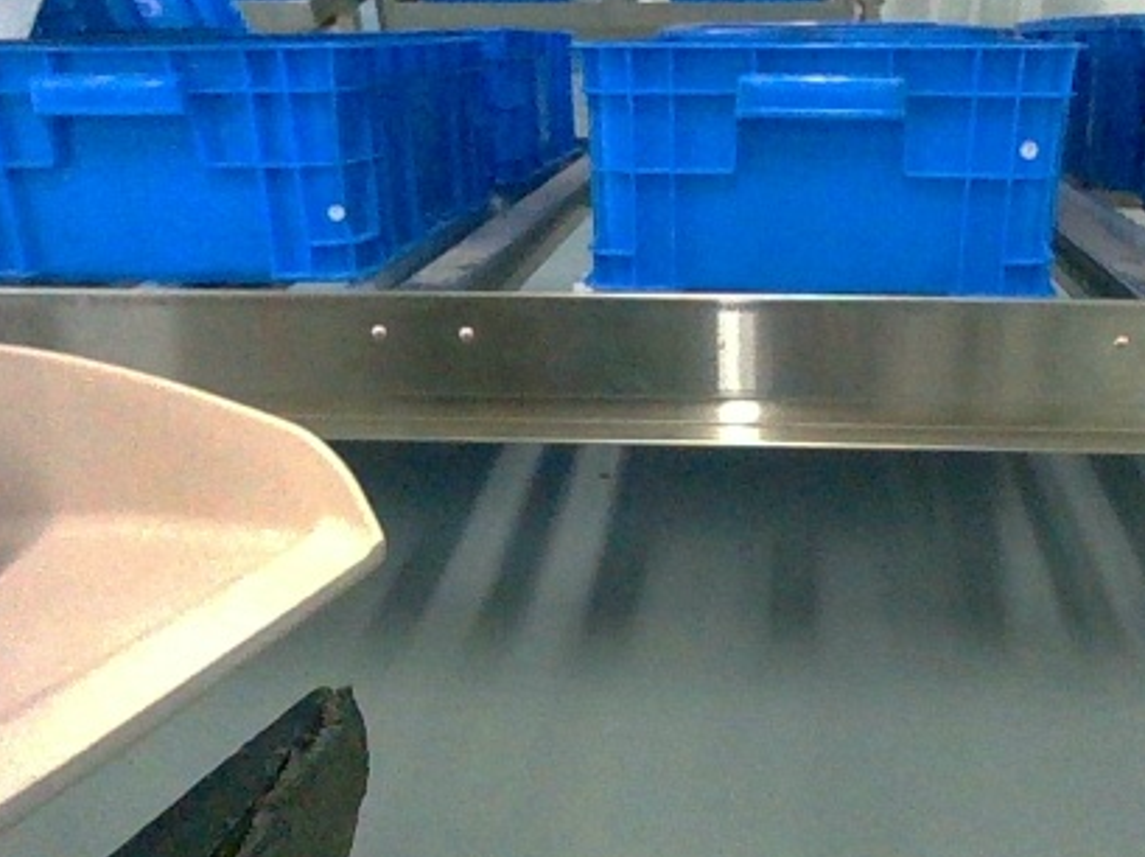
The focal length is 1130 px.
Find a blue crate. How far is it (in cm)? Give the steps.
Location: (818, 158)
Edges: (593, 154), (1060, 161)
Apparent size = sqrt((1060 - 593)^2 + (161 - 154)^2) = 467 px
Physical size ≈ 30.2 cm
Distance from the camera = focal length * physical size / apparent size = 1130 * 30.2 / 467 = 73.1 cm
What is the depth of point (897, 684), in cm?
95.4
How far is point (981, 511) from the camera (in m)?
1.184
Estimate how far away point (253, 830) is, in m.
0.080
